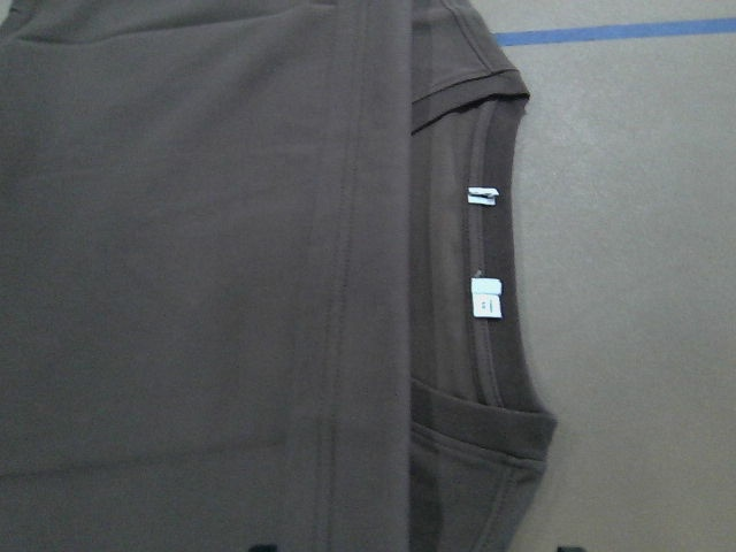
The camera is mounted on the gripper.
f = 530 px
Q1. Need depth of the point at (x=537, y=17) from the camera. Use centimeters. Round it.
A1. 31 cm.

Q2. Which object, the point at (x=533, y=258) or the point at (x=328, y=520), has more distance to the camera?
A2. The point at (x=533, y=258).

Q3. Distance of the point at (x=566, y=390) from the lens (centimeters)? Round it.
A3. 23 cm.

